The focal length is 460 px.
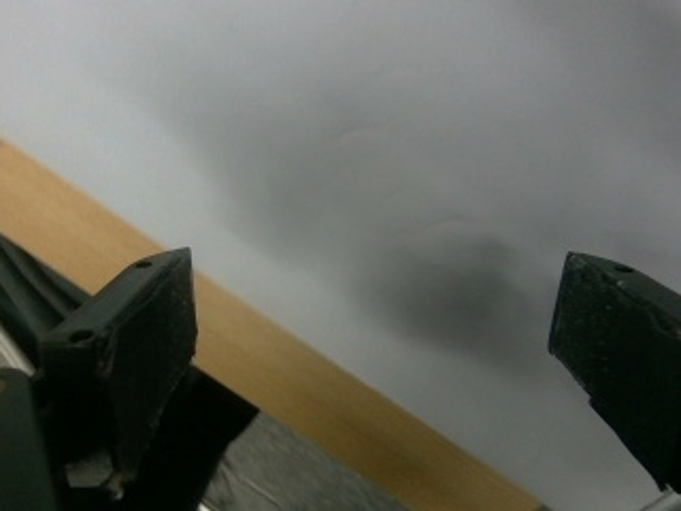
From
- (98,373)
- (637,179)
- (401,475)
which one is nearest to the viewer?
(98,373)

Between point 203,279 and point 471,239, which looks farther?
point 203,279

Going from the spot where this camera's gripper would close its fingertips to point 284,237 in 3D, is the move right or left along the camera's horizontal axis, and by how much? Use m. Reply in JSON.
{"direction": "left", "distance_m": 0.022}

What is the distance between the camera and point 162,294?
7.5 centimetres

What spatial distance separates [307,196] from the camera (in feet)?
0.425

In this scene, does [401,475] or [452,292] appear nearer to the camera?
[452,292]

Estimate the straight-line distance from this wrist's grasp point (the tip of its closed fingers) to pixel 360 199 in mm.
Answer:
28

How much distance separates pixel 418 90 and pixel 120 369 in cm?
9.3

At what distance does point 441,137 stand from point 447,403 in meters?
0.080

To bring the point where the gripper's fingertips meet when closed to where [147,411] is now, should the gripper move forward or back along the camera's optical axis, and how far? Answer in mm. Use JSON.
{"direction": "back", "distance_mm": 42}

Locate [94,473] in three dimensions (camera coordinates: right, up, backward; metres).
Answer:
(-0.034, -0.030, -0.063)

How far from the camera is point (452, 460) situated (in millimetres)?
159

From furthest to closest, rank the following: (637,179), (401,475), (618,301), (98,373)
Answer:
(401,475) → (637,179) → (618,301) → (98,373)

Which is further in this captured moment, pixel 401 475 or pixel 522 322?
pixel 401 475

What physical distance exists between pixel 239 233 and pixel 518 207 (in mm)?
78

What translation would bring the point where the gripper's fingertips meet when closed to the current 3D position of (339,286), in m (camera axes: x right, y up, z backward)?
(-0.006, -0.001, -0.024)

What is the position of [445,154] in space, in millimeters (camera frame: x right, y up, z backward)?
(27, 26, -120)

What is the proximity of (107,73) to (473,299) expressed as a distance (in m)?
0.121

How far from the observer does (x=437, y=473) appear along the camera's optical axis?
16.1cm

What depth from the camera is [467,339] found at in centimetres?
13.6

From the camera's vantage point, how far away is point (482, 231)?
0.411ft

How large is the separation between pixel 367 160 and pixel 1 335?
0.661 ft

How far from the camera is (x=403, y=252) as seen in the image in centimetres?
13.0

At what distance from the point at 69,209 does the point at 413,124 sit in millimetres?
113

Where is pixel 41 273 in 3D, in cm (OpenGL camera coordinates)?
(-13.3, -0.8, -20.1)

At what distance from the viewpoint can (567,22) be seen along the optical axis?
0.107 meters

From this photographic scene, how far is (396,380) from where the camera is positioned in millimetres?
144
